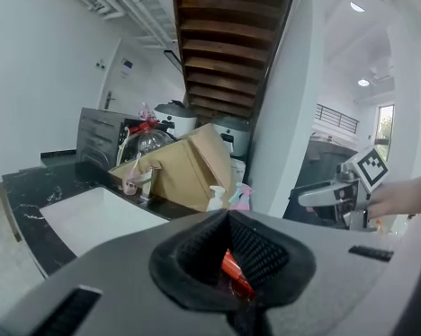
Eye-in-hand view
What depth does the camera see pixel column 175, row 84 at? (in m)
3.6
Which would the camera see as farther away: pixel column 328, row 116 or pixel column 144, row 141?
pixel column 328, row 116
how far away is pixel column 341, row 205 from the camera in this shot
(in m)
0.2
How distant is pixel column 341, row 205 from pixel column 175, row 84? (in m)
4.5
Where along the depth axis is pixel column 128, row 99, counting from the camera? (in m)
2.5
